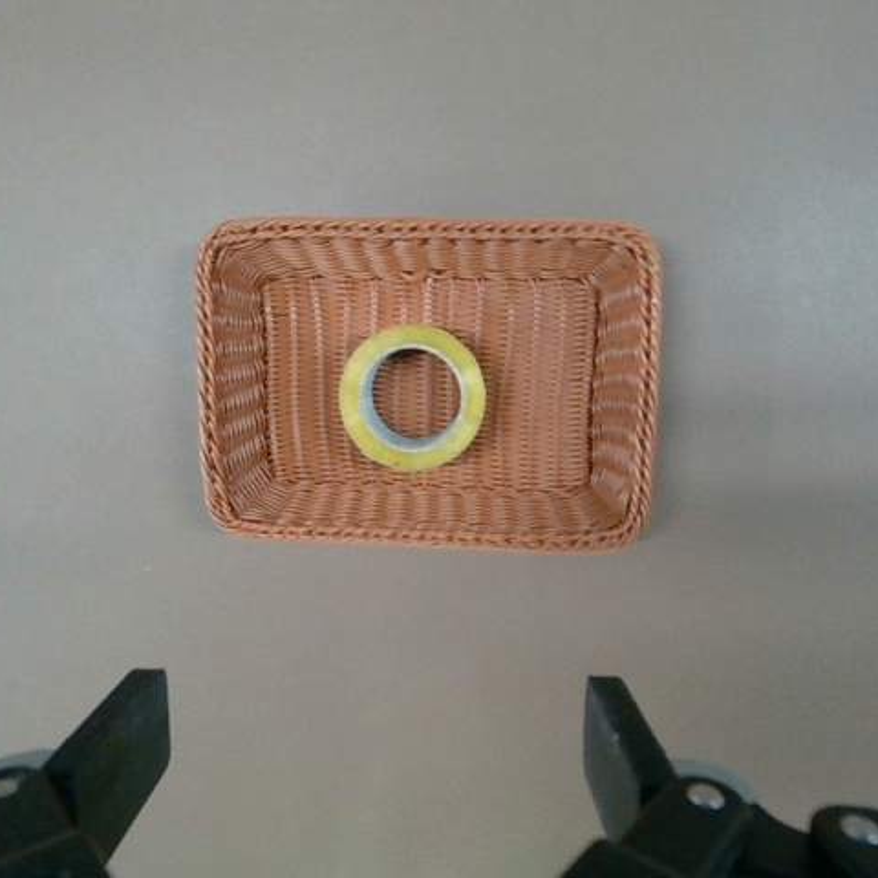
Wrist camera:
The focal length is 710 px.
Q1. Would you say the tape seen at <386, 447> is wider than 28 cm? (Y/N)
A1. N

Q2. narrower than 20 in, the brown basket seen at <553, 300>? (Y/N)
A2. Y

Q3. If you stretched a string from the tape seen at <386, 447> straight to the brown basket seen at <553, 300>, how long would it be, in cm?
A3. 17.9 cm

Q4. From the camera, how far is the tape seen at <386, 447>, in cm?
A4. 56.1 cm

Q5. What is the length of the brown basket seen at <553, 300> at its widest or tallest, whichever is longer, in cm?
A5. 34.5 cm

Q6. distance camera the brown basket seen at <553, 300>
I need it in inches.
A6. 22.6 in

